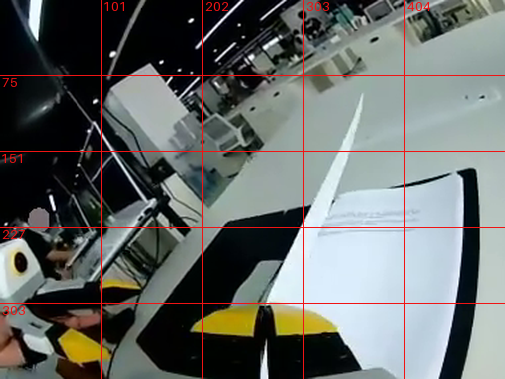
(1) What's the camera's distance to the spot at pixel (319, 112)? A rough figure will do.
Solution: 0.86 m
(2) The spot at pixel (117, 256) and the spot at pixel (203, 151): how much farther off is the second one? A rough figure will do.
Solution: 3.39 m
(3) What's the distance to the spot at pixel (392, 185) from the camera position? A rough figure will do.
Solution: 0.33 m
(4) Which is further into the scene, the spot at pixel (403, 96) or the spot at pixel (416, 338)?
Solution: the spot at pixel (403, 96)
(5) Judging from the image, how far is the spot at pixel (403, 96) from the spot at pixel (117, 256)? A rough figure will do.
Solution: 0.72 m
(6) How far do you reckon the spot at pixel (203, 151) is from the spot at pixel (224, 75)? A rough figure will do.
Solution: 2.26 m
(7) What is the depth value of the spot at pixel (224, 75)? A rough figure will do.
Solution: 5.36 m
